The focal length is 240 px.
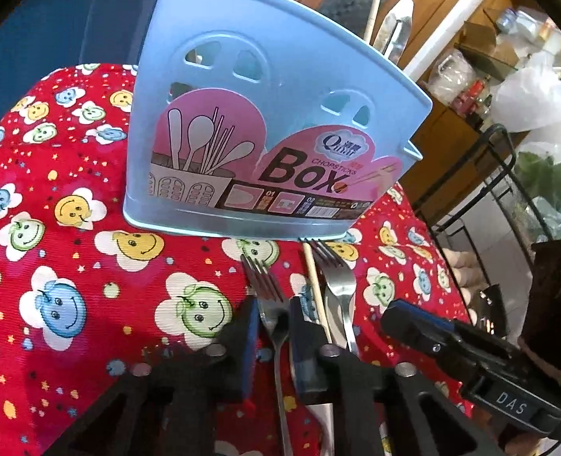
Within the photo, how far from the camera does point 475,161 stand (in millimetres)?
354

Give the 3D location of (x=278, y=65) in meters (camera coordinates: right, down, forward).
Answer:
(-0.001, -0.063, 0.079)

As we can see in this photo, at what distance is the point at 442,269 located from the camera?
0.904 ft

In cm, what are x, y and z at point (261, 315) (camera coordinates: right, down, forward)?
(-0.9, 4.3, 11.6)

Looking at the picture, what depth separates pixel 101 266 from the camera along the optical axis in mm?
96

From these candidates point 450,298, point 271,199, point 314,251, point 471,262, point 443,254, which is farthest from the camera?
point 471,262

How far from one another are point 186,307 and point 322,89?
117 mm

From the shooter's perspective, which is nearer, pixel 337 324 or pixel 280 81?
pixel 280 81

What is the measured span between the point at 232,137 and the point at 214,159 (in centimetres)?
1.5

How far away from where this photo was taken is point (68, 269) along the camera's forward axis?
0.085 m

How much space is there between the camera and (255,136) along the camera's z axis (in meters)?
0.104

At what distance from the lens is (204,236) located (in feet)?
0.481

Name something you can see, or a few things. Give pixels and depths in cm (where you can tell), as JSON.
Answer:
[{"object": "chopstick", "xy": [314, 285], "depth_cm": 15.1}, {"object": "black wire rack", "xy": [498, 190]}]

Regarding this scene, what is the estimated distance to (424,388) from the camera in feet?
0.171

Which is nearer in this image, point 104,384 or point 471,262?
point 104,384

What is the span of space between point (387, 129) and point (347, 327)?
0.401ft

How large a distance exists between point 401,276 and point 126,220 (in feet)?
0.760

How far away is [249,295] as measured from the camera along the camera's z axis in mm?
124
